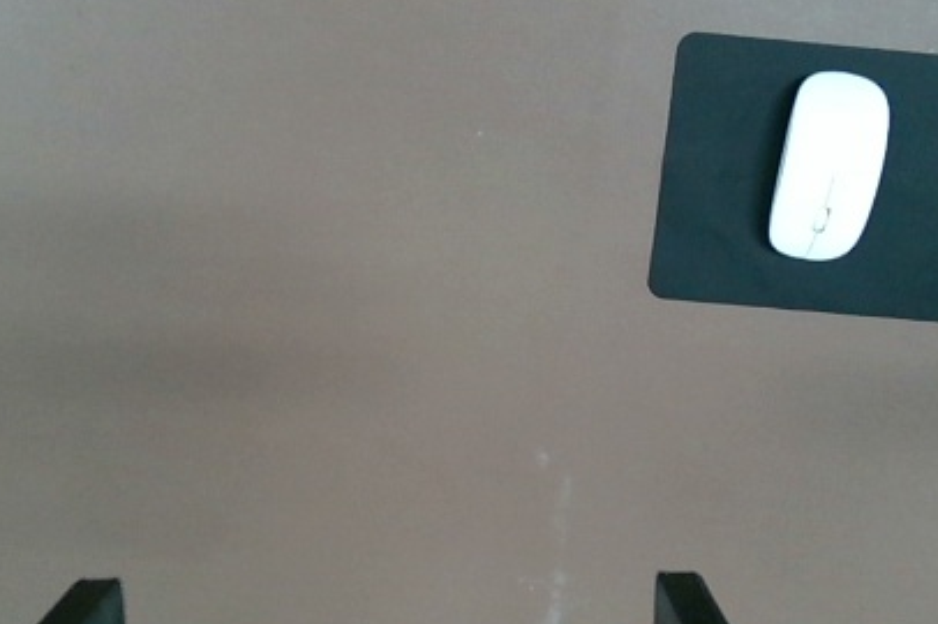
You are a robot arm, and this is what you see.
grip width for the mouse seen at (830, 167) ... 59 mm.
